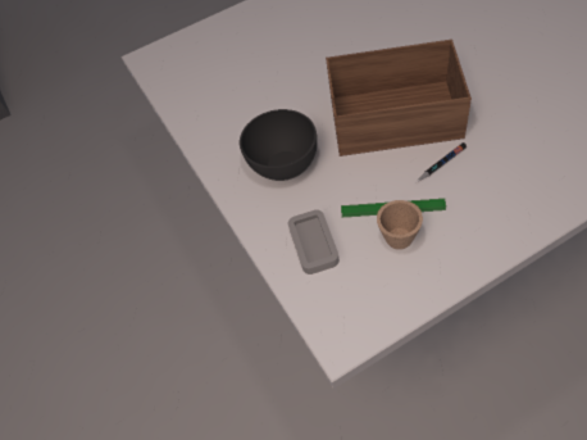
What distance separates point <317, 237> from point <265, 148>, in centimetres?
19 cm

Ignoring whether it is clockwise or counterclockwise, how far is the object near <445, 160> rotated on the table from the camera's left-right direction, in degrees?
38°

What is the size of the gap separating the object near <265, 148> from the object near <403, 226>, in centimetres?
14 cm

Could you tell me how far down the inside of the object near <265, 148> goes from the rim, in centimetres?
6 cm

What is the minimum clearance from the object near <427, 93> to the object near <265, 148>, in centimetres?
3 cm

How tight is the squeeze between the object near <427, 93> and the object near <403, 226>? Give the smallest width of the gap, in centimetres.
13 cm

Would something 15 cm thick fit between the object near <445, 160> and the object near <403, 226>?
no

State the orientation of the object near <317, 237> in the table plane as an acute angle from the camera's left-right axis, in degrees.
75°

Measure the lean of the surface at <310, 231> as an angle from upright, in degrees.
90°

